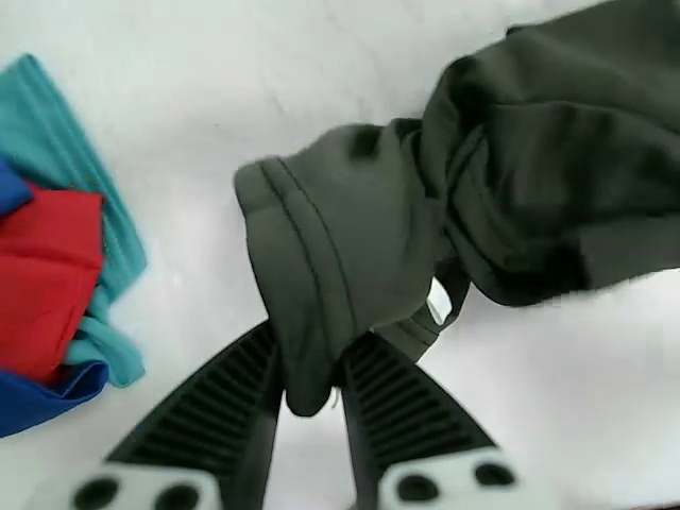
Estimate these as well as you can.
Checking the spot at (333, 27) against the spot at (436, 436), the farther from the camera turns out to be the spot at (333, 27).
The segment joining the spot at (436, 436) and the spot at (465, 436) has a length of 0.5 centimetres.
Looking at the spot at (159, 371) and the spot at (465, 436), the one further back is the spot at (159, 371).
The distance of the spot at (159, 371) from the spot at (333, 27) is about 20.1 centimetres.
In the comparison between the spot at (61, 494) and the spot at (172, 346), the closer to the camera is the spot at (61, 494).
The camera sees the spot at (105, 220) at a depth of 24.1 centimetres.
